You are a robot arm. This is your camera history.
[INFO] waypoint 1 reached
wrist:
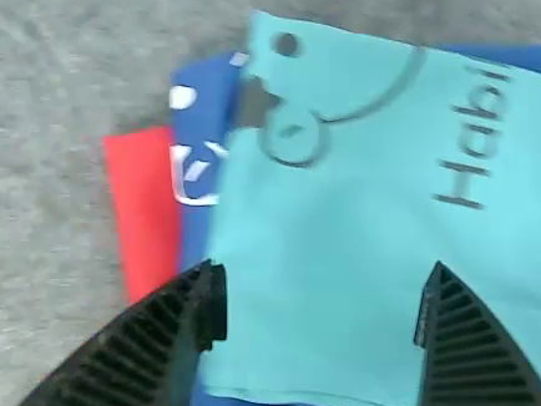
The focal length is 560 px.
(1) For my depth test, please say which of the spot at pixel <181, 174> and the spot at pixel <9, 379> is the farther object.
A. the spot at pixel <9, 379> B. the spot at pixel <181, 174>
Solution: A.
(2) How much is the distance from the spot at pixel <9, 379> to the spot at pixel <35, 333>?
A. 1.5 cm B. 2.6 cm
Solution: B.
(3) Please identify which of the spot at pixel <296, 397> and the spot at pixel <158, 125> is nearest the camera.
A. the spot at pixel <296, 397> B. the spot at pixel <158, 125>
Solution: A.
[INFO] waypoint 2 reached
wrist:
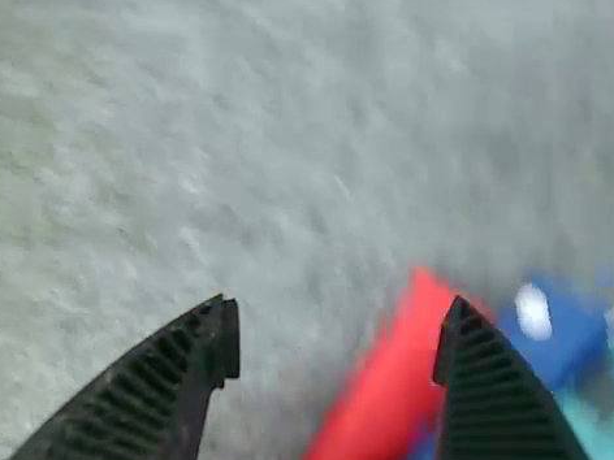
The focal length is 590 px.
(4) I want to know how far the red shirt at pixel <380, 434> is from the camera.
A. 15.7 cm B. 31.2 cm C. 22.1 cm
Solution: C.
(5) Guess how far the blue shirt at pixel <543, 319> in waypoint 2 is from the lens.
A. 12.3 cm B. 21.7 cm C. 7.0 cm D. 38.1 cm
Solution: B.
